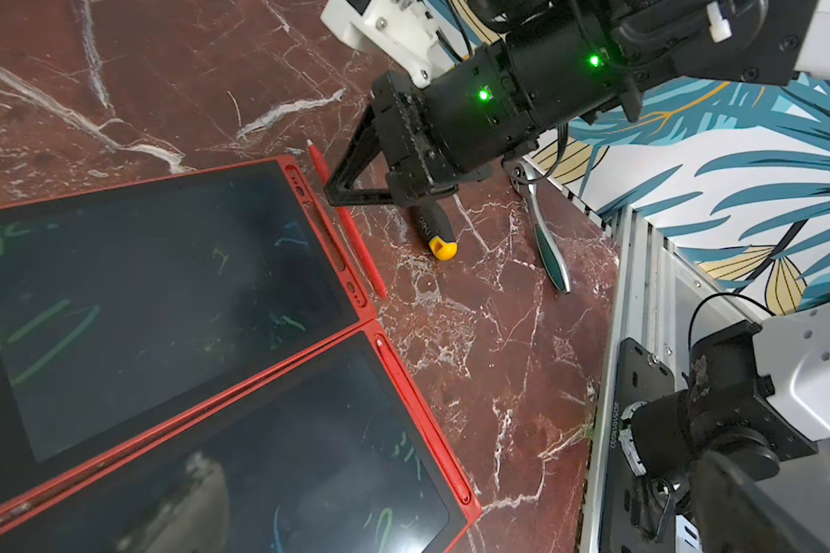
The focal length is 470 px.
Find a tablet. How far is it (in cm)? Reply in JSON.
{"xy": [83, 313], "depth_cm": 25.7}
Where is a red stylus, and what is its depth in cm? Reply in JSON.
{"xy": [317, 158], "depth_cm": 40.5}
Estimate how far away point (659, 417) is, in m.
0.396
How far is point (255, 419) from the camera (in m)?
0.277
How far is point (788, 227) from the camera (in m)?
0.606
